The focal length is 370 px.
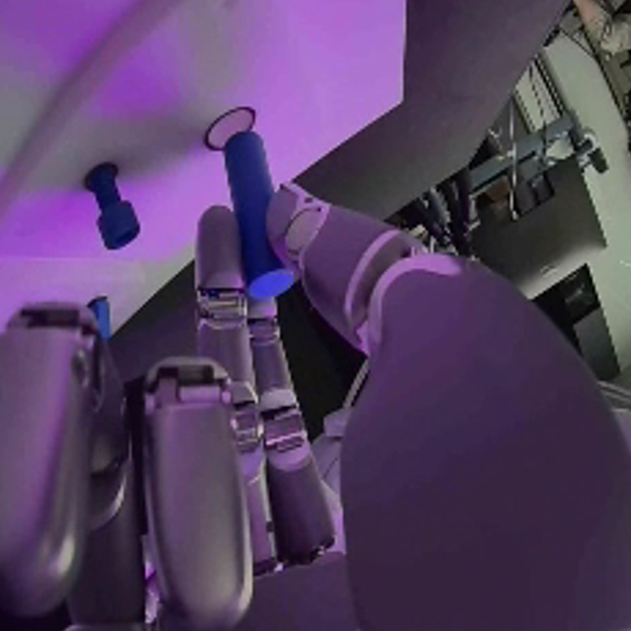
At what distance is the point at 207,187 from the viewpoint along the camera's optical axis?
0.169 meters

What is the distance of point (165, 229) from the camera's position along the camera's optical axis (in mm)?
180

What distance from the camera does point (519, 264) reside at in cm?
129.8

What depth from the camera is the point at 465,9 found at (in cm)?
16.3

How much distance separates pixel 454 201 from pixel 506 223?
77.4cm

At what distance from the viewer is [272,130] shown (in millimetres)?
160

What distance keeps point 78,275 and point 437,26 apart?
0.676ft

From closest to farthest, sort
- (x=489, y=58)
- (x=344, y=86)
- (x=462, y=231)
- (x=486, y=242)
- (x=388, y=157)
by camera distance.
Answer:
(x=344, y=86), (x=489, y=58), (x=388, y=157), (x=462, y=231), (x=486, y=242)

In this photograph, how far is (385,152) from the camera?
313mm

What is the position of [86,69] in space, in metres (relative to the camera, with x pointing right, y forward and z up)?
(-0.059, 0.077, 0.050)

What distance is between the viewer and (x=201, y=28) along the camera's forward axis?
0.088 metres

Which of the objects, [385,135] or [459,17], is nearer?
[459,17]

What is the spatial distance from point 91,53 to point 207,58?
3.4 centimetres

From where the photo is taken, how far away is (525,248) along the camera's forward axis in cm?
129.2

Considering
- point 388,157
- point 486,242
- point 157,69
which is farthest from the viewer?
point 486,242

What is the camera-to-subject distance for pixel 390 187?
45.0 centimetres

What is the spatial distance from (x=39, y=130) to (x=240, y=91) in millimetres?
67

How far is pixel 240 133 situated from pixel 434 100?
188 mm

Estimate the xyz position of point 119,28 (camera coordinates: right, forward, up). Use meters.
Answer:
(-0.049, 0.074, 0.057)

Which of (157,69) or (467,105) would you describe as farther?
(467,105)

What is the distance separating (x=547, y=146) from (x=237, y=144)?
151.1 centimetres

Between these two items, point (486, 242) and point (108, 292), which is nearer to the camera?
point (108, 292)

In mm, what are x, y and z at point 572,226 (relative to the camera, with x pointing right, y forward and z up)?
(1017, 1239, 303)
